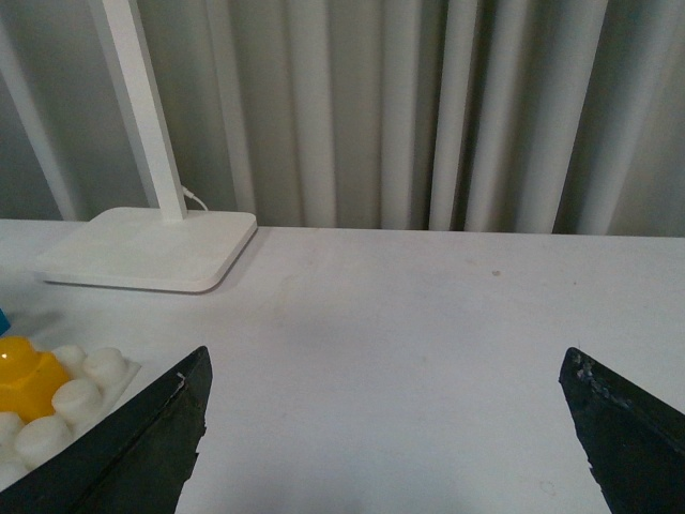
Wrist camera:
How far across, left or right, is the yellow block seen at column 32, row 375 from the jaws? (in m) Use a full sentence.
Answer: Lining my fingers up with the yellow block seen at column 32, row 375 takes a sideways move of 0.199 m to the left.
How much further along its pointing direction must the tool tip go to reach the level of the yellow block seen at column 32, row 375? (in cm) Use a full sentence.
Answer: Moving straight along its axis, the tool tip reaches the level of the yellow block seen at column 32, row 375 after 11.3 cm.
